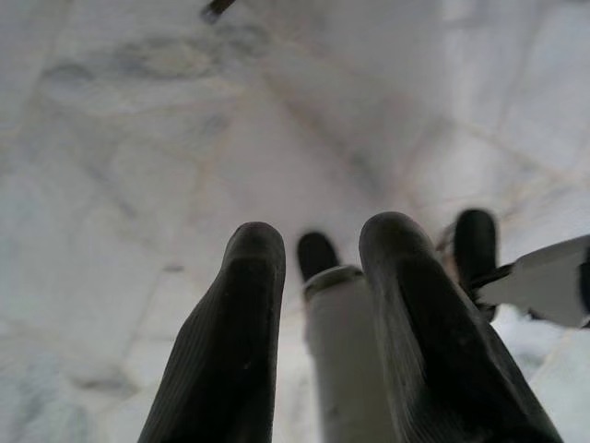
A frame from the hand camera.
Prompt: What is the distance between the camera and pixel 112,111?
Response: Around 607 mm.

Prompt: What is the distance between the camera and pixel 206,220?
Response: Around 621 mm.

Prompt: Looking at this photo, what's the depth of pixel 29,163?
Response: Around 620 mm.

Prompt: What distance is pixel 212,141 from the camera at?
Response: Around 608 mm.

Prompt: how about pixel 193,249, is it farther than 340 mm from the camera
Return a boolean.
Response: True

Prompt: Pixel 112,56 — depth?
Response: Around 601 mm.

